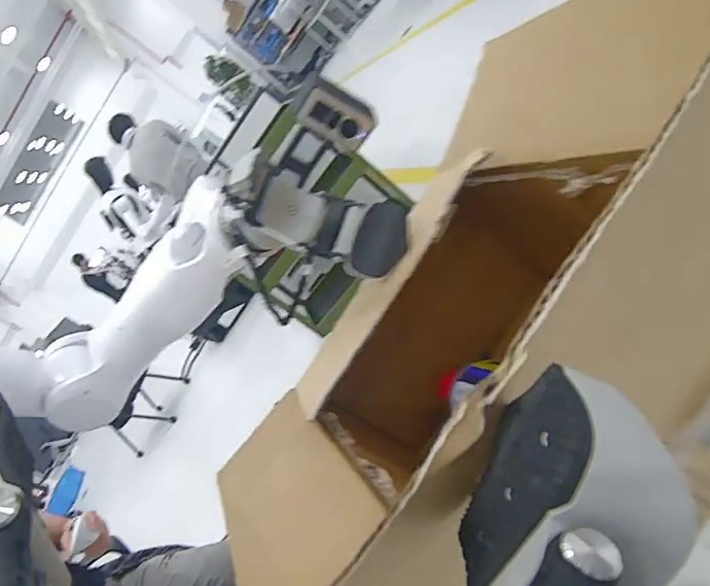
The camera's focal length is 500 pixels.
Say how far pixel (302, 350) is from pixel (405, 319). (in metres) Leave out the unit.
2.03
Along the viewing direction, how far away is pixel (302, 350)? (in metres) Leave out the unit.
2.46
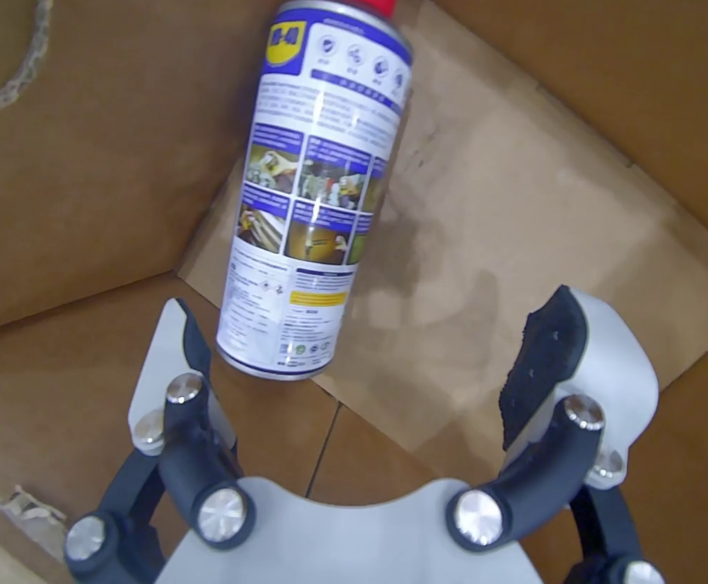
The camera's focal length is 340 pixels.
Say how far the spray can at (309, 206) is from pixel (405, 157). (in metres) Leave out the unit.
0.08
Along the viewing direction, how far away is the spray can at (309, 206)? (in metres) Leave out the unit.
0.14
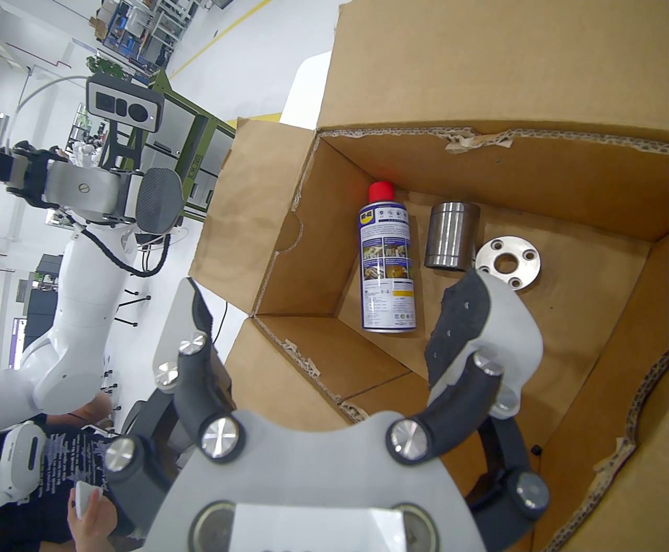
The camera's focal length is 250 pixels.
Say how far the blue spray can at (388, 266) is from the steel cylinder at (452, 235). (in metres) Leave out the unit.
0.08
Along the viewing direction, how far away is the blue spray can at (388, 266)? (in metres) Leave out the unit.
0.29
